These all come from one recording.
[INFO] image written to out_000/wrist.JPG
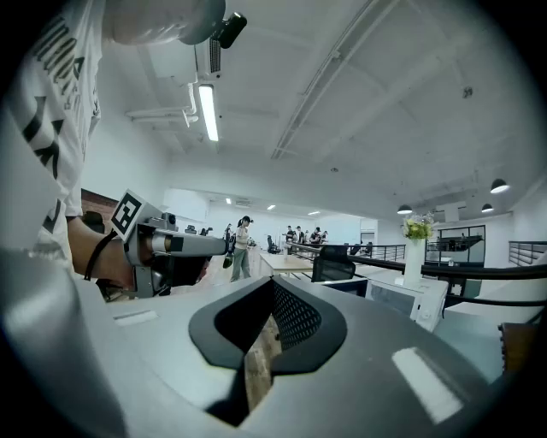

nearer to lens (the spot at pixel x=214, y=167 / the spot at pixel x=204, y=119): The spot at pixel x=204, y=119
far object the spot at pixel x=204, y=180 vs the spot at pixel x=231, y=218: The spot at pixel x=231, y=218
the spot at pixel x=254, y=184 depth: 3.33 meters
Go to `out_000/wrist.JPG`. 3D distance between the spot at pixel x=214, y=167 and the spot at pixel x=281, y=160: 1.81 meters
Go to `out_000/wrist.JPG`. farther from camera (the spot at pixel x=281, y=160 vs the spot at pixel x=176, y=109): The spot at pixel x=281, y=160
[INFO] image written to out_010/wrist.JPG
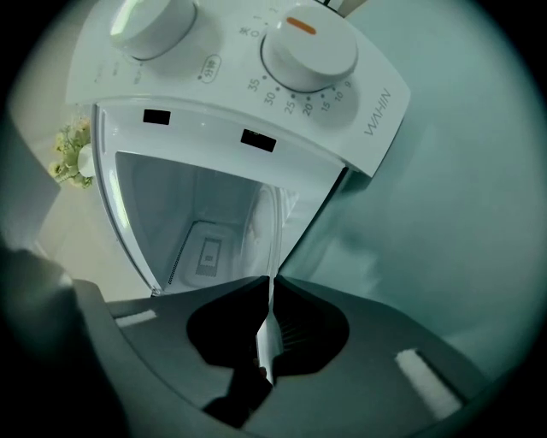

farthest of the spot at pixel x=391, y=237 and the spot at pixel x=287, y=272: The spot at pixel x=287, y=272
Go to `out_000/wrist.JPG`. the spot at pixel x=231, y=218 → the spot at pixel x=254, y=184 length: 2.04 meters
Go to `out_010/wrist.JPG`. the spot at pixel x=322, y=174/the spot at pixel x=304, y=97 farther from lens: The spot at pixel x=322, y=174
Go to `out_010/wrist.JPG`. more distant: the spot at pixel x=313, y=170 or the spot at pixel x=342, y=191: The spot at pixel x=342, y=191
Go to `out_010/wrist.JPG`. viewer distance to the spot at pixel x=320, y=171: 0.10 meters
